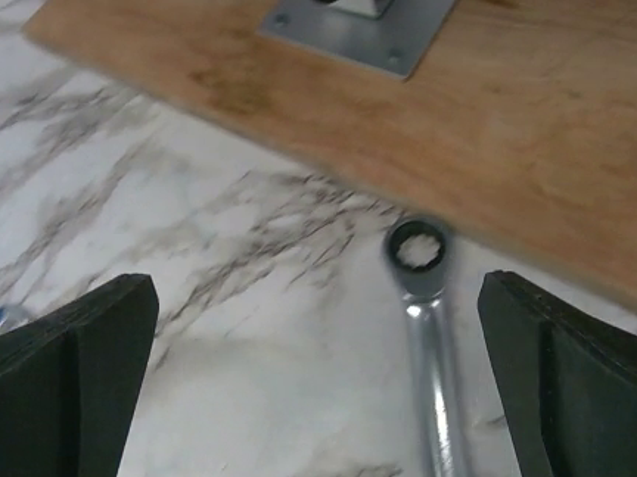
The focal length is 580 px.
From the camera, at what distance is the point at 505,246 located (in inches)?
9.87

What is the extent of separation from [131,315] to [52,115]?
11.15 inches

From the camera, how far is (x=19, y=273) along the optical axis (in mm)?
324

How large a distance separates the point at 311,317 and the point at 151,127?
0.521ft

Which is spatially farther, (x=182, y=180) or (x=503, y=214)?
(x=182, y=180)

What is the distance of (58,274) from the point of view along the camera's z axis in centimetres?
31.7

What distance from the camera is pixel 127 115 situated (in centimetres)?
35.3

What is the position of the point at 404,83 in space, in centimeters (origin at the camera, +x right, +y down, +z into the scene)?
(4.5, -8.0, 29.4)

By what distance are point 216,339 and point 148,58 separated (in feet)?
0.600

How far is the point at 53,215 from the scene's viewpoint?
13.19 inches

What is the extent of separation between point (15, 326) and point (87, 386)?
8.99 inches

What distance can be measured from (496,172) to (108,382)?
0.196 meters

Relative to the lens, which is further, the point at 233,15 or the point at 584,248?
the point at 233,15

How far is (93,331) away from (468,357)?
0.171m

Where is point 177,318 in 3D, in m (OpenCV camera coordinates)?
(-0.069, 0.039, 0.287)

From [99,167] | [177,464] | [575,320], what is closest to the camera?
[575,320]

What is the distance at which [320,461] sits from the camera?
0.798ft

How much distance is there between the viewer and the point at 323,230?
11.26 inches

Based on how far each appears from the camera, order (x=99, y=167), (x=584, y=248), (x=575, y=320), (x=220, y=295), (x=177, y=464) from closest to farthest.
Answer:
1. (x=575, y=320)
2. (x=584, y=248)
3. (x=177, y=464)
4. (x=220, y=295)
5. (x=99, y=167)

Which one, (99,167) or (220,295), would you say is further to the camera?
(99,167)

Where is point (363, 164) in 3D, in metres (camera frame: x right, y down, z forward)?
(0.022, -0.036, 0.281)

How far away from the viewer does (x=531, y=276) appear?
250mm

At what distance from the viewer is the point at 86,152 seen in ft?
1.145
